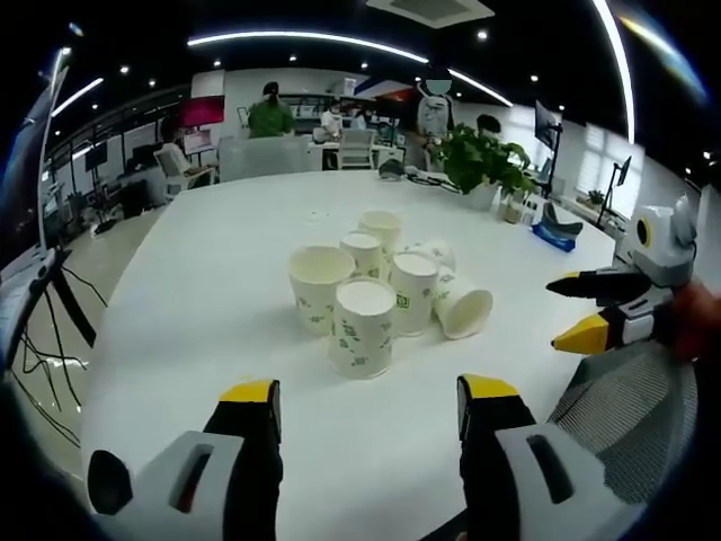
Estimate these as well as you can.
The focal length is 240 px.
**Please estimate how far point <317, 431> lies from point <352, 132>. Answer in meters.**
Roughly 3.210 m.

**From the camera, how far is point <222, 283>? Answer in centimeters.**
The depth is 33.1 cm.

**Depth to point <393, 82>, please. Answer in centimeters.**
Its depth is about 439.4 cm.

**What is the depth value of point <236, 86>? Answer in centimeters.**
Somewhere near 296.5 cm.

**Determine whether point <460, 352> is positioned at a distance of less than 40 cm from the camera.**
Yes

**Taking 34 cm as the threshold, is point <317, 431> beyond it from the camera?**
No

